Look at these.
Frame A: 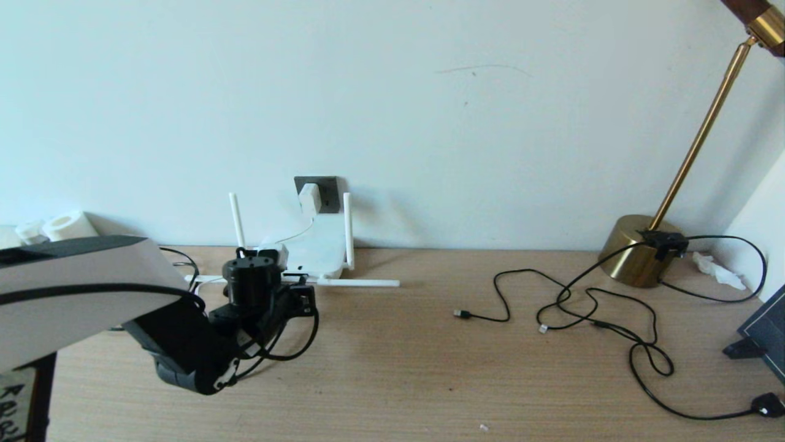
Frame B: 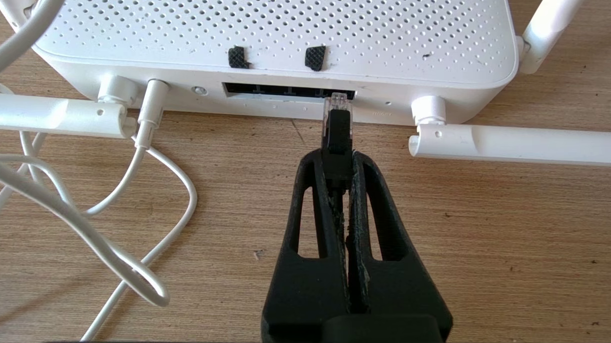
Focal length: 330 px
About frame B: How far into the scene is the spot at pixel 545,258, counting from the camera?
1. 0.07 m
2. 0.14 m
2. 0.14 m
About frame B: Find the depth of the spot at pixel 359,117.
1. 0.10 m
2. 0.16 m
2. 0.16 m
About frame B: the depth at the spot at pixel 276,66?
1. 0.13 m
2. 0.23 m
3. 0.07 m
1. 0.13 m
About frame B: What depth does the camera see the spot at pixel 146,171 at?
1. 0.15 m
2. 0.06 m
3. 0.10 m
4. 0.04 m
1. 0.15 m
